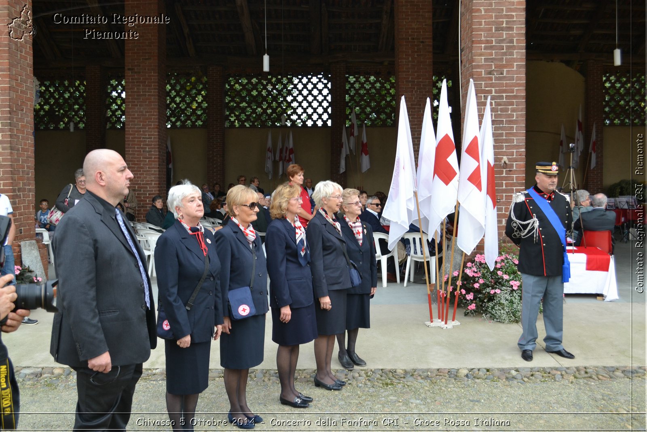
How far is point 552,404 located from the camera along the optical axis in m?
3.68

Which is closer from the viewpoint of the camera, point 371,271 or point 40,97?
point 371,271

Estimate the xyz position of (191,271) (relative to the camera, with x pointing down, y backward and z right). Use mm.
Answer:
(306, -2953, -732)

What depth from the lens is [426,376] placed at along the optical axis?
4.24m

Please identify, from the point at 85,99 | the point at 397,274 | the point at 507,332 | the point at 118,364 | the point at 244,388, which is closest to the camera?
the point at 118,364

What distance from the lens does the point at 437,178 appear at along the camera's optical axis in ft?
18.0

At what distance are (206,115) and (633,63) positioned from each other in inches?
645

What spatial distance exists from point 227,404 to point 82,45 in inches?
685

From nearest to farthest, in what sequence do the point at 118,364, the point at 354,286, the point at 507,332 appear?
the point at 118,364
the point at 354,286
the point at 507,332

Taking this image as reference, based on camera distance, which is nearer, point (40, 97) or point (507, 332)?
point (507, 332)

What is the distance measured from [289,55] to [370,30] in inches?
112

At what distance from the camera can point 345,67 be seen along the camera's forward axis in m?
18.1

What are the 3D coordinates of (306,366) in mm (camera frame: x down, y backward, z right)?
(1274, -4508, -142)

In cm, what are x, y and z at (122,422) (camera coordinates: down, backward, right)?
(101, -260, -98)

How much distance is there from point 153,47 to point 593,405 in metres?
10.6

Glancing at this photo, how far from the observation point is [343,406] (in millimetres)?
3695

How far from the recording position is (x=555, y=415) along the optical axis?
11.5ft

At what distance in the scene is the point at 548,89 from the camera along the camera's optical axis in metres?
16.2

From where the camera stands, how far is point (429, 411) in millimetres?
3607

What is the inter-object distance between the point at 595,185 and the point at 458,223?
605 inches

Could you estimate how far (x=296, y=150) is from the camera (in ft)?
61.9

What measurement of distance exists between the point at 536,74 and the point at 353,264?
13.6 metres

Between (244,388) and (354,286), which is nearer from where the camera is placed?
(244,388)
